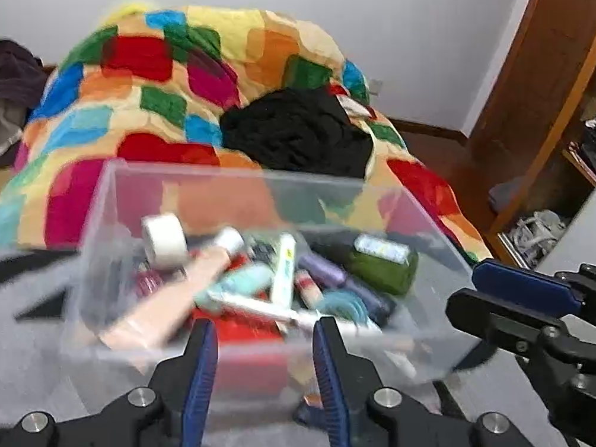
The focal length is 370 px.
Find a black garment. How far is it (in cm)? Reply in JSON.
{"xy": [298, 133], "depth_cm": 69.3}
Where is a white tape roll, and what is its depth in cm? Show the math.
Pixel: (165, 240)
Edges: (159, 214), (171, 270)
Apparent span = √((171 - 159)² + (270 - 214)²) = 57 px
Physical span ≈ 4.2 cm
Distance = focal length · physical span / apparent span = 370 · 4.2 / 57 = 27.3 cm
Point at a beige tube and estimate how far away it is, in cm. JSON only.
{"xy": [162, 311], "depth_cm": 21.6}
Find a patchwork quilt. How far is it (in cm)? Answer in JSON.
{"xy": [174, 91], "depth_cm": 68.8}
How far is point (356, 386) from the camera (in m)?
0.08
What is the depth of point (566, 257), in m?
1.06
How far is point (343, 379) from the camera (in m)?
0.09
